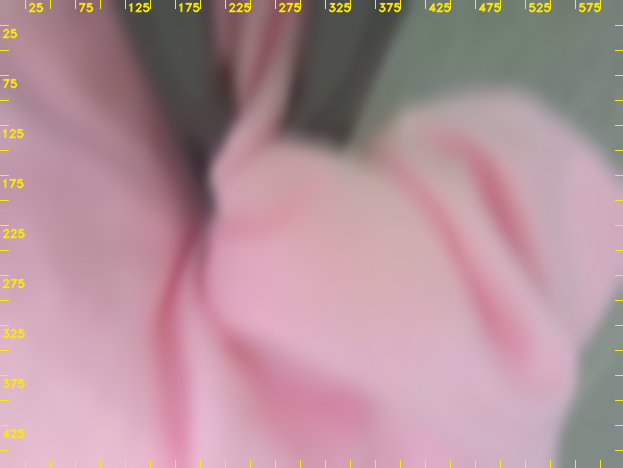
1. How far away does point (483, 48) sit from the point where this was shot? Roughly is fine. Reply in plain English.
Point (483, 48) appears at a camera distance of 6 inches.
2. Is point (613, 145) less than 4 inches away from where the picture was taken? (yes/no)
no
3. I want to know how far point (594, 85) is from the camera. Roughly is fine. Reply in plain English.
Point (594, 85) appears at a camera distance of 6 inches.
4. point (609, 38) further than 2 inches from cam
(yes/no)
yes
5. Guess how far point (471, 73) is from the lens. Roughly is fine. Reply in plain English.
The image puts point (471, 73) at a depth of 6 inches.
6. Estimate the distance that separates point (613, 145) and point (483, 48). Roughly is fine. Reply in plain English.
Going straight from point (613, 145) to point (483, 48) covers 2 inches.
